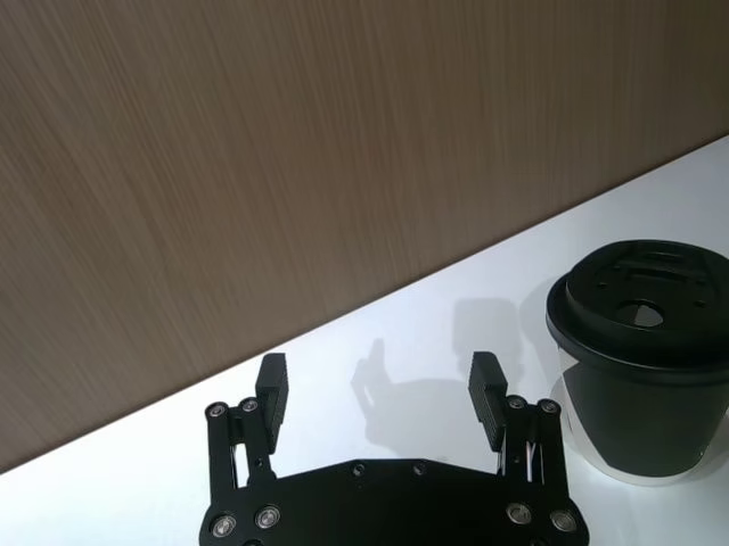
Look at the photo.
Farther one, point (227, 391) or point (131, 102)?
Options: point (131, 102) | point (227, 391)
point (227, 391)
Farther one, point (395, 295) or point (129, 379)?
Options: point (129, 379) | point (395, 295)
point (395, 295)
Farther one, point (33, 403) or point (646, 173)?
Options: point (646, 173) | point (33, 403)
point (646, 173)
